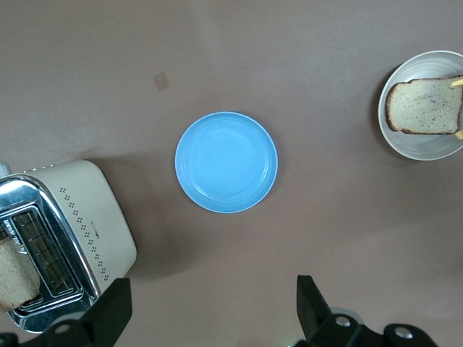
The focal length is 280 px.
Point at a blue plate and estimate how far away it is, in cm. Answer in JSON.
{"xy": [226, 155], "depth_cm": 55.5}
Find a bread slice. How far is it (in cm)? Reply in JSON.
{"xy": [422, 105], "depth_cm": 52.2}
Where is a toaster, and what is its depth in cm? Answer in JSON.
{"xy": [61, 217], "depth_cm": 40.8}
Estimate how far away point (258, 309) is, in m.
0.628
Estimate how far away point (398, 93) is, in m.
0.520
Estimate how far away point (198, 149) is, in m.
0.551
